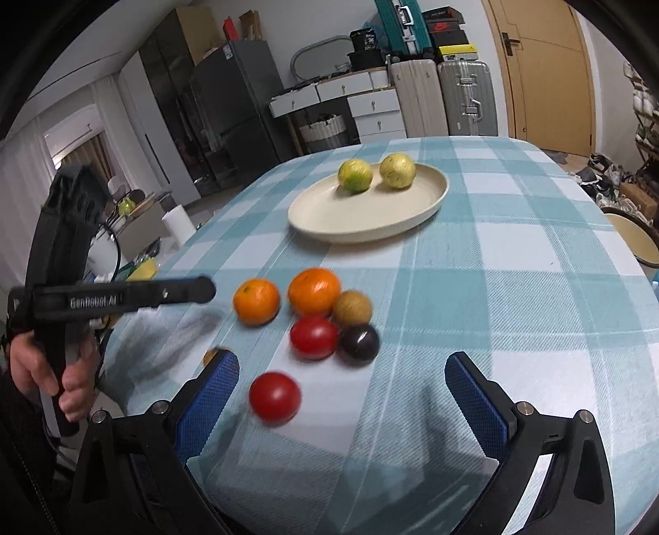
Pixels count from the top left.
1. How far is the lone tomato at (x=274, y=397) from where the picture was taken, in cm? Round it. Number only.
13
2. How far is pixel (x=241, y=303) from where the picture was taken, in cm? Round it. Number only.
19
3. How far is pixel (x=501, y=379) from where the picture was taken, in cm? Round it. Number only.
12
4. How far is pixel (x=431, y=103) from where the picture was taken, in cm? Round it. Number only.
125
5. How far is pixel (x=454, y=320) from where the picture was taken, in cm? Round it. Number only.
16
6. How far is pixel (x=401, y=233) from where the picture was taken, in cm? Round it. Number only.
25
